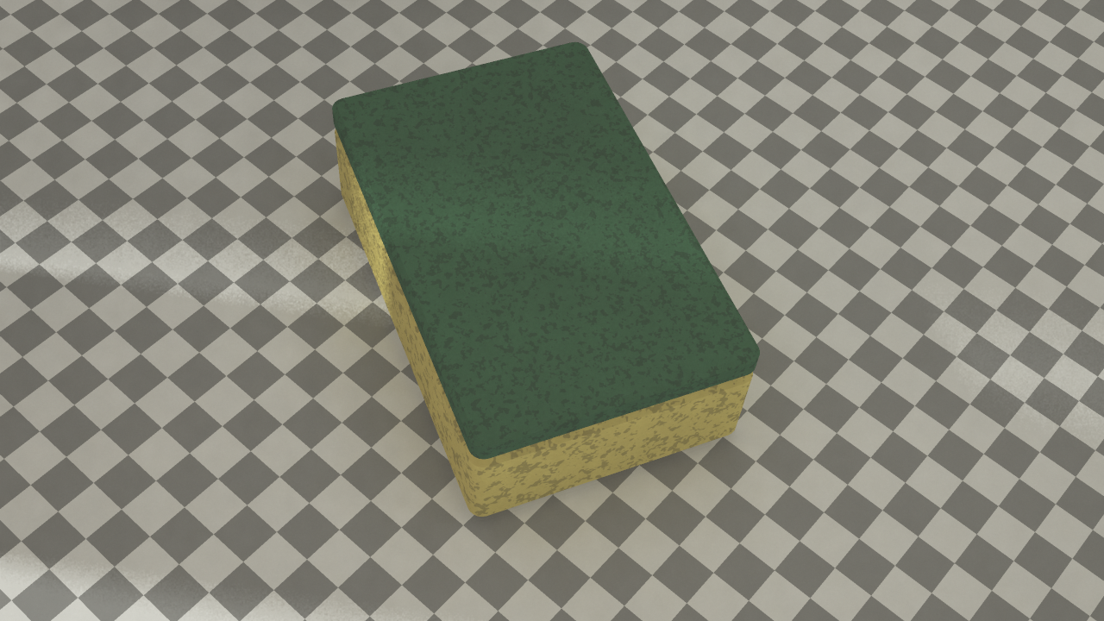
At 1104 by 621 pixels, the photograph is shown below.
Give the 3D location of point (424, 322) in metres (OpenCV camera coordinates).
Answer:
(-0.023, 0.002, 0.248)

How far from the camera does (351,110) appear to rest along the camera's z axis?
0.28 m

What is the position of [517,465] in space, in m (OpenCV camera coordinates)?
(-0.006, 0.028, 0.244)

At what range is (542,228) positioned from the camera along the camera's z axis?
0.859ft

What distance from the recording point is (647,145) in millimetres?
315

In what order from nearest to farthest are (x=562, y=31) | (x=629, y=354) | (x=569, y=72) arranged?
(x=629, y=354) < (x=569, y=72) < (x=562, y=31)

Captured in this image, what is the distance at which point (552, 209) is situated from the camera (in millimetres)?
265

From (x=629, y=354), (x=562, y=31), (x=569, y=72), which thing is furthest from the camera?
(x=562, y=31)

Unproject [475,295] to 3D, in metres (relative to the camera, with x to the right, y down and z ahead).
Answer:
(-0.014, -0.003, 0.252)

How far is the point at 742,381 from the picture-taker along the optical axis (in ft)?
0.83

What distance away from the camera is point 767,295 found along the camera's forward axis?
0.29 metres

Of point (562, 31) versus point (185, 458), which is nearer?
point (185, 458)

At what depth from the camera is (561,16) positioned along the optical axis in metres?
0.34

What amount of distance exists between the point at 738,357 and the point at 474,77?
0.08 meters

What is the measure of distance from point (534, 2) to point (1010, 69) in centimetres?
11.8

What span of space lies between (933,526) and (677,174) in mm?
97

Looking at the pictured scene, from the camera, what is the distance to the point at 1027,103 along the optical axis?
32.9 centimetres

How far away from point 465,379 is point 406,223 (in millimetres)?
36

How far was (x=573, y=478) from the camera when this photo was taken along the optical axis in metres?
0.26

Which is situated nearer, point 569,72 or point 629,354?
point 629,354

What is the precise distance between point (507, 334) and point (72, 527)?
88 mm

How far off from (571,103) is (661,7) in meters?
0.07

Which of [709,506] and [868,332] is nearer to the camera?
[709,506]
